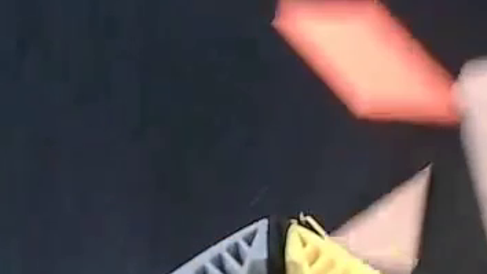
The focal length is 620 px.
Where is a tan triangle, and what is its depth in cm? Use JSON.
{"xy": [387, 225], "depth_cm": 20.4}
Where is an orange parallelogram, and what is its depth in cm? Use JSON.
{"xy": [363, 55], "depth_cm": 21.3}
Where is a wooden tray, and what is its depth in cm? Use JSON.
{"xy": [479, 114], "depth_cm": 20.6}
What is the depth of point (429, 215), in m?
0.208
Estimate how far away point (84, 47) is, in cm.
22.6
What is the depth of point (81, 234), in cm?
21.9
